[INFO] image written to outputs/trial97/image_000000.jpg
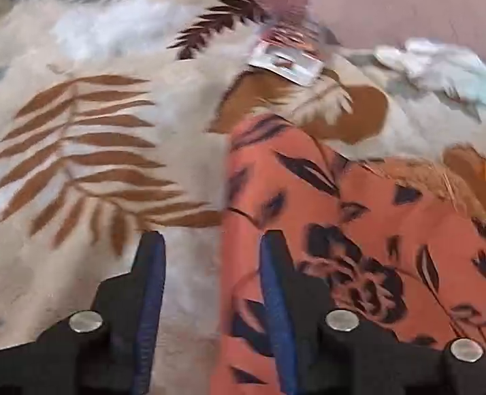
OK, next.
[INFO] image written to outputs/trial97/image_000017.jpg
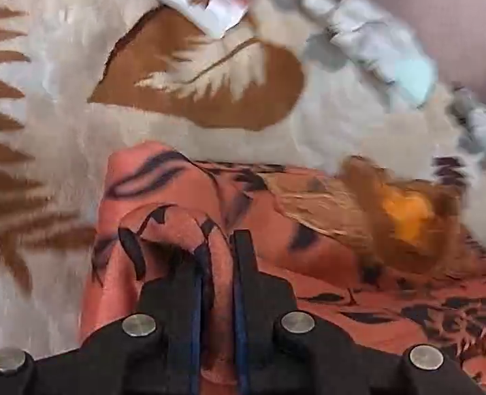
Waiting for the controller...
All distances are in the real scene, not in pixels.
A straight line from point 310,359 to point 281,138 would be 219 mm long.
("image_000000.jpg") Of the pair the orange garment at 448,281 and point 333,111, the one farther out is point 333,111.
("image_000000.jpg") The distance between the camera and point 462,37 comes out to 417 mm.
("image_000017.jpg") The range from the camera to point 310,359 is 76 mm.
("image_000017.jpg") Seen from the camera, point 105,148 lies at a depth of 209 mm.
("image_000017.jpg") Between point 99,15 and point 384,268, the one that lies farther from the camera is point 384,268.
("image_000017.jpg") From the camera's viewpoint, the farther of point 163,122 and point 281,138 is point 281,138.
